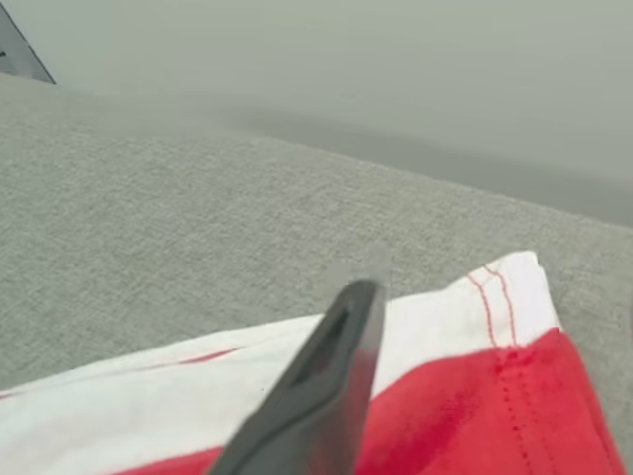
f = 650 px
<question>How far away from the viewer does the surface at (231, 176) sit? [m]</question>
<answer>0.298 m</answer>
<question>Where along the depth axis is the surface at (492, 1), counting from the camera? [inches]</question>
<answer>17.7 in</answer>
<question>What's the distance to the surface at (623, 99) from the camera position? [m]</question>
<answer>0.423 m</answer>
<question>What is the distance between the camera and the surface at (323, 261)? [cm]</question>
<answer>23.9 cm</answer>
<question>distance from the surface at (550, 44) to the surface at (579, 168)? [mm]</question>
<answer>104 mm</answer>
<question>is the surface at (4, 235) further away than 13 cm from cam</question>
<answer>Yes</answer>
